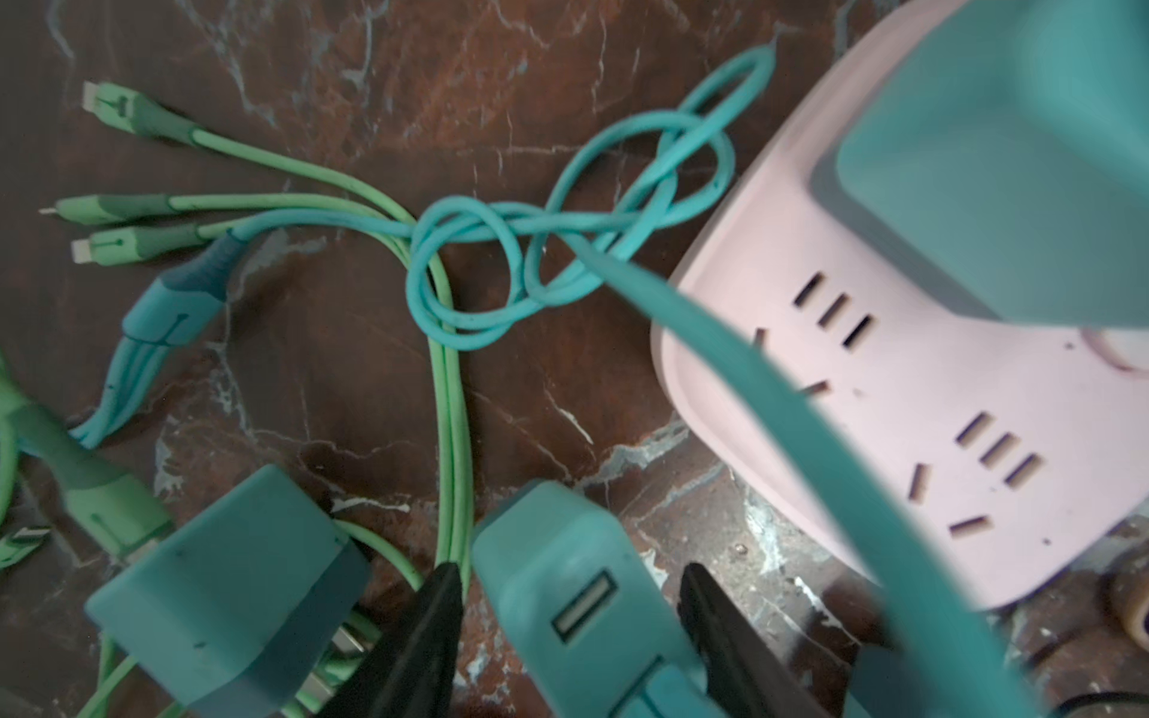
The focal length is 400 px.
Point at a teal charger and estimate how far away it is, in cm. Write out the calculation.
Pixel: (229, 609)
Endpoints: (175, 533), (312, 667)
Size in the image = √((312 - 175)² + (667 - 533)²) = 192 px
True size ≈ 4.5 cm
Distance = focal length · true size / size in the image = 400 · 4.5 / 192 = 9.4 cm
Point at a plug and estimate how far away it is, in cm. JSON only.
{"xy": [125, 108], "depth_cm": 11.6}
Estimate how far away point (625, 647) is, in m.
0.07
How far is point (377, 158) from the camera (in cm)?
11.6
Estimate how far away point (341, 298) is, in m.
0.12
